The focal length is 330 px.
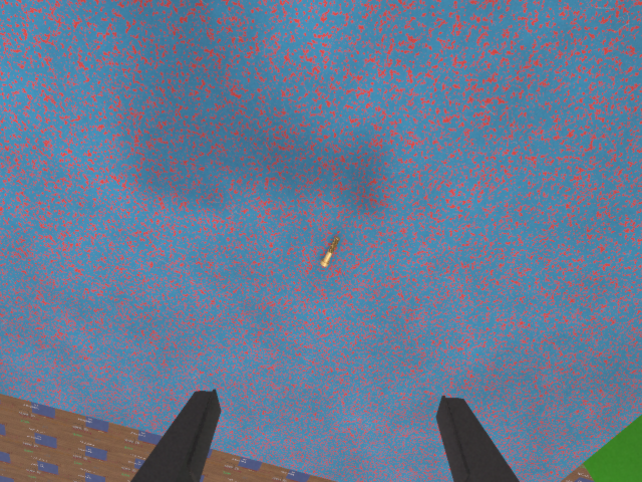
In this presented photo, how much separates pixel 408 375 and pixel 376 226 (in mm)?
144

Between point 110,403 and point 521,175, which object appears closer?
point 521,175

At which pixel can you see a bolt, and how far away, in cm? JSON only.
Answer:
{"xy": [329, 252], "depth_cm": 23.0}

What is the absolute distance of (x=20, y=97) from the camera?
0.660ft

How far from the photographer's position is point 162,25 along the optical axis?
18.0 cm

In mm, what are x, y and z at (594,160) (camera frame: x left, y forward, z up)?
(-164, 197, 48)

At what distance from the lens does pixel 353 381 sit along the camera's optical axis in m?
0.291

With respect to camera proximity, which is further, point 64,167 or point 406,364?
point 406,364

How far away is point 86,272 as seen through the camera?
10.09 inches

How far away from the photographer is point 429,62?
7.09 inches

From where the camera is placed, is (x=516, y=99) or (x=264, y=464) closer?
(x=516, y=99)

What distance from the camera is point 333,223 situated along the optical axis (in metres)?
0.225

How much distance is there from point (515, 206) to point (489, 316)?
0.089m

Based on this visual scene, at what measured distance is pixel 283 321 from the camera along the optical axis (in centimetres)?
26.6

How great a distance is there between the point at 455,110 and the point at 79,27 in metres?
0.216

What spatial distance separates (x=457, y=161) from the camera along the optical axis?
0.202m

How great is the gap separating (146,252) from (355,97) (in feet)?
0.602

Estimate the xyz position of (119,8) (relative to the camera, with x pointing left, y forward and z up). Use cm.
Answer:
(10.9, 17.8, 12.5)
